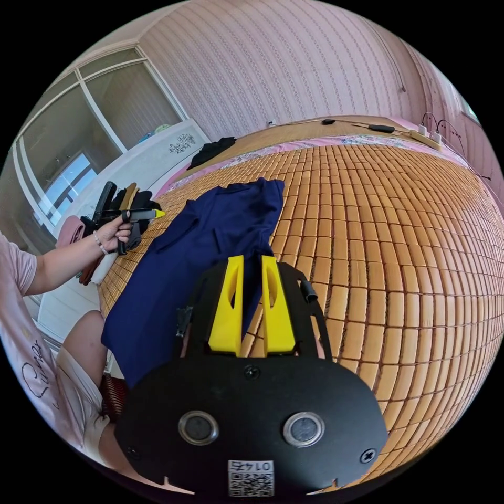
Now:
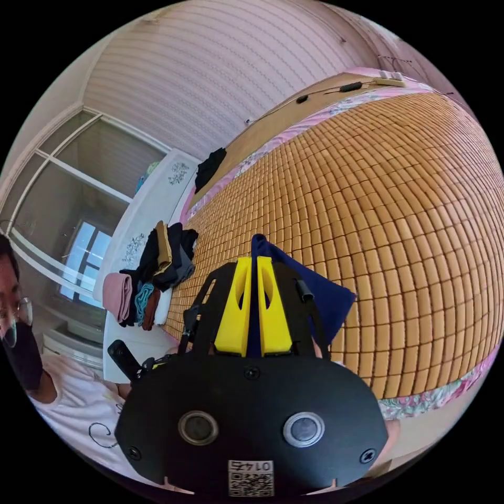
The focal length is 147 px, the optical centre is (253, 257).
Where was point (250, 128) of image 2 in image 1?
[268, 130]
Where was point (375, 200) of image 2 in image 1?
[324, 249]
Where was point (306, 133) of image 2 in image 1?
[305, 150]
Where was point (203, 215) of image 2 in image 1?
[176, 193]
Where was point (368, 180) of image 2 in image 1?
[332, 220]
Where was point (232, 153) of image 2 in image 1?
[237, 145]
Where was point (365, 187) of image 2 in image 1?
[322, 227]
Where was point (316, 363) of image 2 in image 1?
on the gripper
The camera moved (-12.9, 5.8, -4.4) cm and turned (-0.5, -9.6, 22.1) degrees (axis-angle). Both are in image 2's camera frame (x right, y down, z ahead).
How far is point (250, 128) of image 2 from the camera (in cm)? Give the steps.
Same point in image 1: (268, 130)
Lens distortion: too large to triangulate
Depth by eye ≈ 117.8 cm
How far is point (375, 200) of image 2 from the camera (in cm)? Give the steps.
Same point in image 1: (324, 249)
Lens distortion: too large to triangulate
Depth by eye ≈ 23.1 cm
